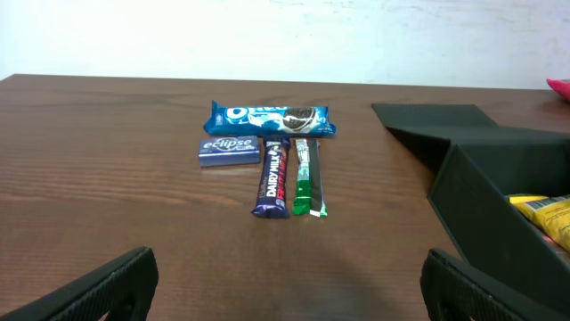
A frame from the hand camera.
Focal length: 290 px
Work out how far left or right the yellow packet at (547, 210) is from the claw. Report lengths in centimeters.
Answer:
Probably 27.1 cm right.
How big is the sideways gap from the hand to the blue Oreo pack at (236, 120), and which way (centimeters)?
Answer:
It comes to 7.2 cm left.
In the approach direction, what's the distance between the fingertips and the blue Oreo pack at (236, 120) (centimeters)?
Answer:
32.4 cm ahead.
